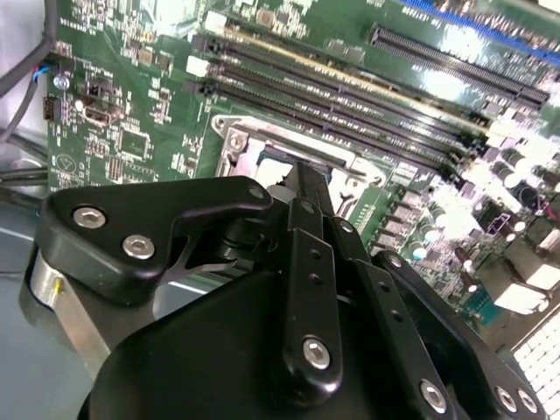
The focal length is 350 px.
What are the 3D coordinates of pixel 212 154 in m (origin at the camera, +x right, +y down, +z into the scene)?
(-0.038, -0.031, 0.201)

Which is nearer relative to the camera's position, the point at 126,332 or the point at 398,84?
the point at 126,332

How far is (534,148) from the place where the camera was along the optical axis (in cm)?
18.4

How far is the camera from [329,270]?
8.7 cm

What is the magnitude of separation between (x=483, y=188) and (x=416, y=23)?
99 millimetres

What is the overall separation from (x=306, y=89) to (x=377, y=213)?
0.09 meters

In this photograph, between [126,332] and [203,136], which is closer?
[126,332]

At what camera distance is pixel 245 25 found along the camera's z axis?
0.539 ft

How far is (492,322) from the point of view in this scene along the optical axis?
0.753 ft

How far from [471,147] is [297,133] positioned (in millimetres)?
88

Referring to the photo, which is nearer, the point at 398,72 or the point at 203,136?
the point at 398,72

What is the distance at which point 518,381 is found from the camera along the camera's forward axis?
86mm

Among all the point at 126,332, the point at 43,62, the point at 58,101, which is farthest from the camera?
the point at 58,101

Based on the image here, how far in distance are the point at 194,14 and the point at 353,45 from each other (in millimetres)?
78

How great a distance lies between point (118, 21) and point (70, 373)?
0.18m

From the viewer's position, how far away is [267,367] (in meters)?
0.06

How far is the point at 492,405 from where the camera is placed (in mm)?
74

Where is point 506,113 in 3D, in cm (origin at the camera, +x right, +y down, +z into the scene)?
(11.6, -4.8, 17.5)

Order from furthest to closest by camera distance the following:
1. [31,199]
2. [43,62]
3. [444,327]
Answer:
[31,199], [43,62], [444,327]

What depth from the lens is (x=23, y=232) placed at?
0.24 m

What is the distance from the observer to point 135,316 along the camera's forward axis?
0.07m

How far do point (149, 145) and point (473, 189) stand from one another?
7.44 inches

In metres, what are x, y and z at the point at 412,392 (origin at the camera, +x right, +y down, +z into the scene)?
(0.024, 0.033, 0.062)
